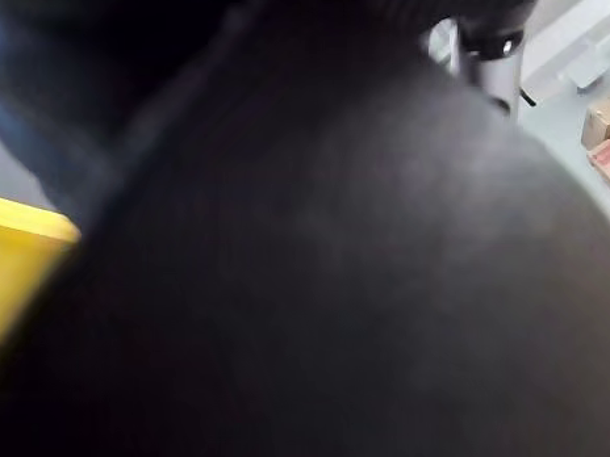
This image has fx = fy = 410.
Query: What's the distance to pixel 224,229 from the camera position in inches? A rough figure will do.
Result: About 2 inches
Query: For this image, determine the depth of pixel 467,251. [inches] A rough figure will do.
Result: About 2 inches
Query: Compute the depth of pixel 464,40 in camera coordinates. [inches] A rough figure will do.
Result: About 4 inches
Query: Please report the distance between the lens and pixel 492,247. [inches] A rough figure will do.
Result: About 2 inches
